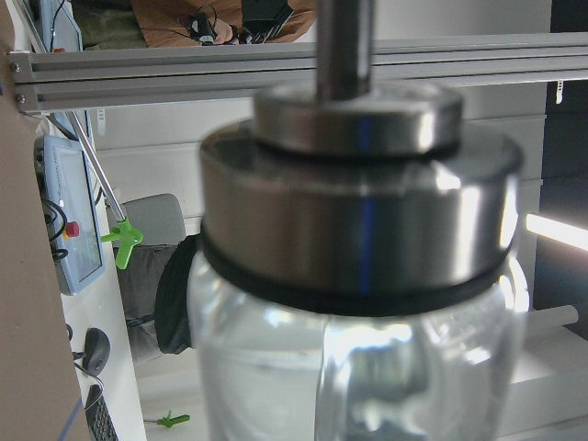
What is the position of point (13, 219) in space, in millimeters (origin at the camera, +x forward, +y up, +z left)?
(439, 0, 292)

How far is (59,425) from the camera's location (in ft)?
1.611

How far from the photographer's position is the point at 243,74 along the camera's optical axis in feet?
1.649

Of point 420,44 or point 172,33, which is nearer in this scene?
point 420,44

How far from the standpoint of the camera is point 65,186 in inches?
31.70

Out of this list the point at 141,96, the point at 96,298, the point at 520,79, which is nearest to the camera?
the point at 141,96

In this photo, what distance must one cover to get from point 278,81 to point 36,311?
0.381 m

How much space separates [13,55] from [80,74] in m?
0.069

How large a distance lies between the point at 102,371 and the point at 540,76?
102.8 cm

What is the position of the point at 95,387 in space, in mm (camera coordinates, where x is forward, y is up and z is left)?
(901, -357, 425)

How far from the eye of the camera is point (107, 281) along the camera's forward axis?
1.097 m

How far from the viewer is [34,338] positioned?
0.456 meters

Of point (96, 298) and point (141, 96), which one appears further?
point (96, 298)

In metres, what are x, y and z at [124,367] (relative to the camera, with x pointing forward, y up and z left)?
(1.163, -0.408, 0.467)

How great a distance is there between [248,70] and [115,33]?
1085 millimetres

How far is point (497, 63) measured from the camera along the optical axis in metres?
0.573

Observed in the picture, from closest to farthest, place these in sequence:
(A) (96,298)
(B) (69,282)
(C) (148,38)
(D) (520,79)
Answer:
(D) (520,79) < (B) (69,282) < (A) (96,298) < (C) (148,38)

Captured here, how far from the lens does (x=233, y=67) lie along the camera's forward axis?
499 mm

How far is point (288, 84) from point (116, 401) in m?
0.929

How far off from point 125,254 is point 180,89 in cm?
66.2

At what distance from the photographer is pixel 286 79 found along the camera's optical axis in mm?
514

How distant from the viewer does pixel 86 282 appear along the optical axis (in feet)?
2.792

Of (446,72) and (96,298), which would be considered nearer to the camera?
(446,72)
